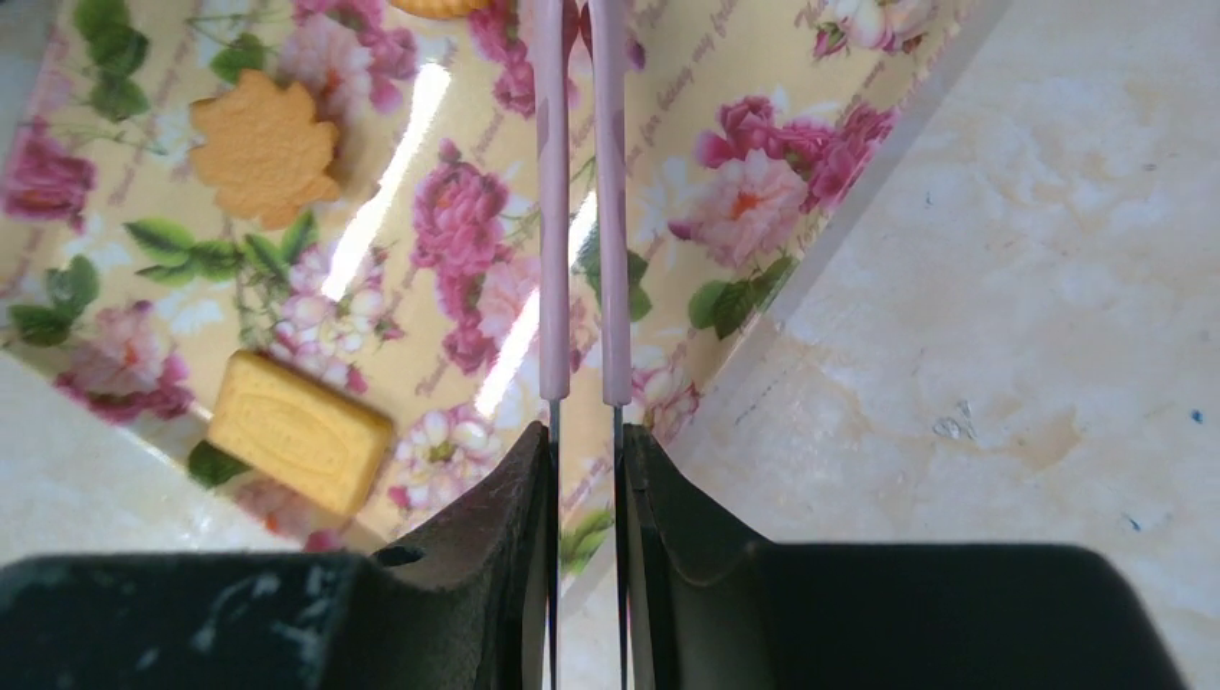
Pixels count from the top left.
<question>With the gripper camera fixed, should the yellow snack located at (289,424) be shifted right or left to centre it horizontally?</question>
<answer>right</answer>
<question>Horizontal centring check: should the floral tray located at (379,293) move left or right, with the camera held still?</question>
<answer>right</answer>
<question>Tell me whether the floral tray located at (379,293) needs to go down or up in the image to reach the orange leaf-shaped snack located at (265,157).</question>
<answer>up</answer>
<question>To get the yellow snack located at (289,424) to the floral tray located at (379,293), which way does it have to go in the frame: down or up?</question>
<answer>up</answer>
